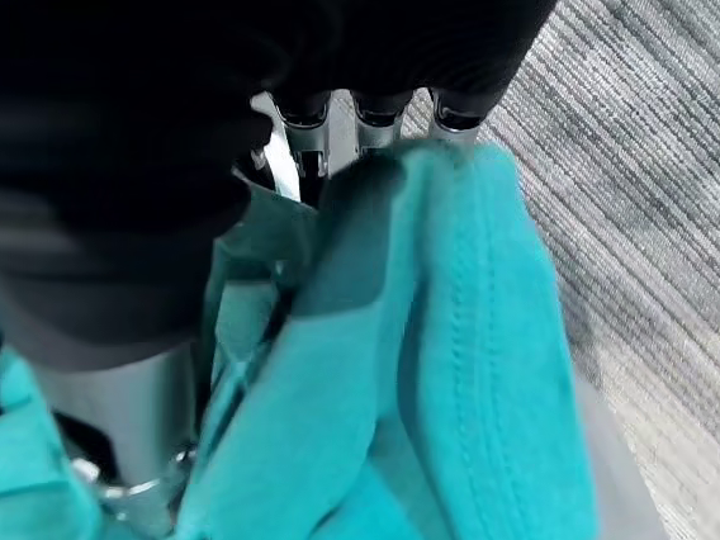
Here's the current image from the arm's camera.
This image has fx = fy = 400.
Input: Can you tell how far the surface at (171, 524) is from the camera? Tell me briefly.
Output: Maybe 2.9 in.
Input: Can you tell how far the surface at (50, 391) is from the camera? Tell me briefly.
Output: Maybe 2.3 in.
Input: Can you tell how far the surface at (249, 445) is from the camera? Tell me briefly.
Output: Maybe 3.1 in.
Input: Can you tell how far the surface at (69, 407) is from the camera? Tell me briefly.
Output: Maybe 2.3 in.
